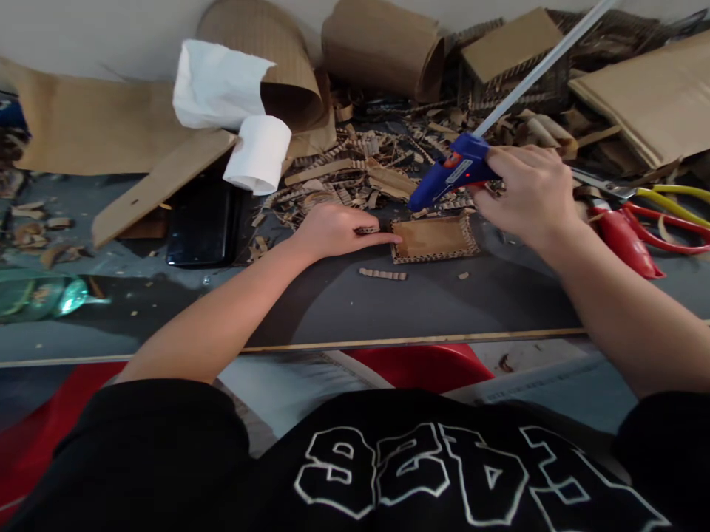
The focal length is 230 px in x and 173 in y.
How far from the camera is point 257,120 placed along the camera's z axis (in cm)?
31.7

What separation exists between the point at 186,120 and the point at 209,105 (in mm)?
47

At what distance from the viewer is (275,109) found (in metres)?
0.409

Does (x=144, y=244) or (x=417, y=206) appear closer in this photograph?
(x=417, y=206)

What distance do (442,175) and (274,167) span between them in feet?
0.743

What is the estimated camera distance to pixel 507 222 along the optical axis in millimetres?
222

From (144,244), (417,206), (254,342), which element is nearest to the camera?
(417,206)

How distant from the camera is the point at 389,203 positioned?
0.319 meters

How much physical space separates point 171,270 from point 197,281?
4.8 cm

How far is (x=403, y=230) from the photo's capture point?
29.7 cm

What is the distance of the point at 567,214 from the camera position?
196 millimetres

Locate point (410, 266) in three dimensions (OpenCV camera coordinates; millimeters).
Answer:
(71, 1, 287)

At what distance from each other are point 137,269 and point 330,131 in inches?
14.99

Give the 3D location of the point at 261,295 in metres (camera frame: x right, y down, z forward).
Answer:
(-0.105, 0.045, 0.270)

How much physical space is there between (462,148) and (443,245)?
0.444 feet

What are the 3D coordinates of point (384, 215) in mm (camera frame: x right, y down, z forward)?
(42, -92, 316)

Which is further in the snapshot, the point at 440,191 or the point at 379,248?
the point at 379,248

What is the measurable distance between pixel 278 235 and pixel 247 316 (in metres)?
0.146

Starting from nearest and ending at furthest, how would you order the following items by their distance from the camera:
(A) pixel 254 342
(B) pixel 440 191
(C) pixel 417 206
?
(B) pixel 440 191 → (C) pixel 417 206 → (A) pixel 254 342

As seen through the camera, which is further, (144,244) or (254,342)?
(144,244)

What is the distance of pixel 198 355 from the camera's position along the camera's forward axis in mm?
236

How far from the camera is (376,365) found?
50.2 cm

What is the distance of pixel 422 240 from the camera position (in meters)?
0.289
